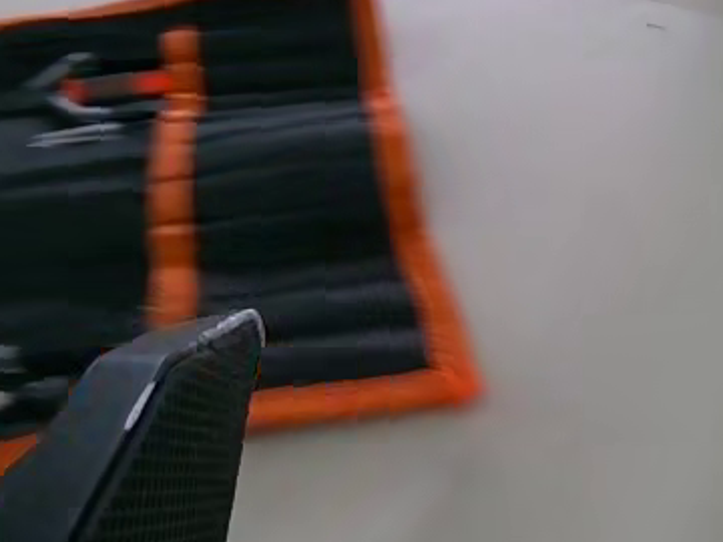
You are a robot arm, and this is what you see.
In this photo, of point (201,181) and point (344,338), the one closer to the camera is point (344,338).
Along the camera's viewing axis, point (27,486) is 6.4 cm out.
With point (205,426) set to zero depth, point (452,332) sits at 8.6 cm.
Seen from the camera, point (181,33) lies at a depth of 28.1 cm.
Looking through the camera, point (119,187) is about 22.7 cm away.
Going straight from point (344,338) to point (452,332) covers 2.4 cm.
